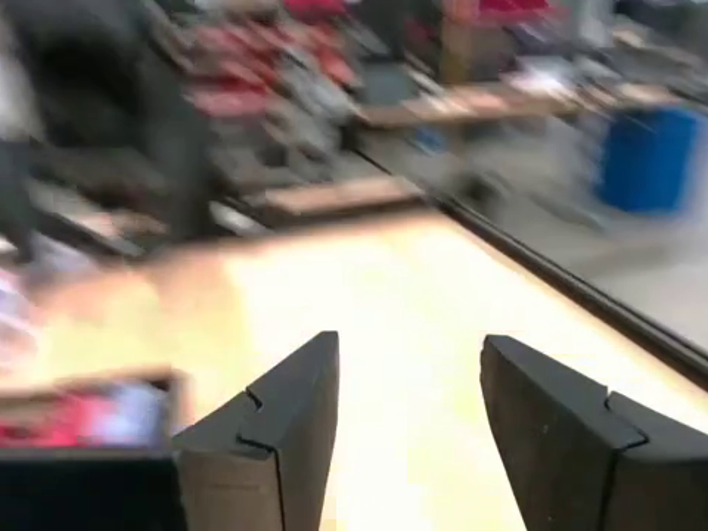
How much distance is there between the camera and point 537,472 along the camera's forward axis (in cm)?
7.8

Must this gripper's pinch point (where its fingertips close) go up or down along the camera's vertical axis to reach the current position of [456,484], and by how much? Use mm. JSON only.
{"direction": "down", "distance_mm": 119}

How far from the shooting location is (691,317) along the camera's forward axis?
6.545 ft

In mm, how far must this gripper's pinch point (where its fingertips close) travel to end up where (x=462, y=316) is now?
382

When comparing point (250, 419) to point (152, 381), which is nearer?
point (250, 419)

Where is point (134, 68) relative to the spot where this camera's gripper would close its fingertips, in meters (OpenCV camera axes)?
(-0.124, -0.119, 0.134)

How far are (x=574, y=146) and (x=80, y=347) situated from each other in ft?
11.422

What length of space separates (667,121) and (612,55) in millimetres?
1133

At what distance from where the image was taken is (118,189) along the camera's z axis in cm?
26.6

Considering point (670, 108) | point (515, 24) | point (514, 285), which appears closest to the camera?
point (514, 285)

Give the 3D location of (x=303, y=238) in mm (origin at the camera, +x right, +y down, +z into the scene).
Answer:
(-72, -39, 683)

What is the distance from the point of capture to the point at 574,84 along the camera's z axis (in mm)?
2810

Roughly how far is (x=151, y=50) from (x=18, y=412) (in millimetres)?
241

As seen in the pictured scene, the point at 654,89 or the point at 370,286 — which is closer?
the point at 370,286

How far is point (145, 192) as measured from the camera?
0.273 m

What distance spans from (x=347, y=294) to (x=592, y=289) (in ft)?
0.843

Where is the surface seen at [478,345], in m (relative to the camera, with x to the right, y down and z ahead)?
(0.113, 0.073, 0.431)

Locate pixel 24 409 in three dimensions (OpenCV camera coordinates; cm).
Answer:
(-21.3, 9.3, 30.9)

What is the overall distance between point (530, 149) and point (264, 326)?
4.482 m

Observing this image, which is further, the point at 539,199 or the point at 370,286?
the point at 539,199

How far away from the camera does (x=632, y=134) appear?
9.657 ft

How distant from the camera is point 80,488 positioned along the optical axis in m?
0.036

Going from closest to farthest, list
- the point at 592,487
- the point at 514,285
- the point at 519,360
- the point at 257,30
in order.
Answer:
1. the point at 592,487
2. the point at 519,360
3. the point at 514,285
4. the point at 257,30

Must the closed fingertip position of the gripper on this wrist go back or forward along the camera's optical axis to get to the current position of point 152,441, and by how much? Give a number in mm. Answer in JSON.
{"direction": "forward", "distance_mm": 172}

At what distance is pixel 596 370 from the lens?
1.284 feet

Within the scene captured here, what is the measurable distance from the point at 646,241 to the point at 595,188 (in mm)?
676

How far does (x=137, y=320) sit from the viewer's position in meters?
0.495
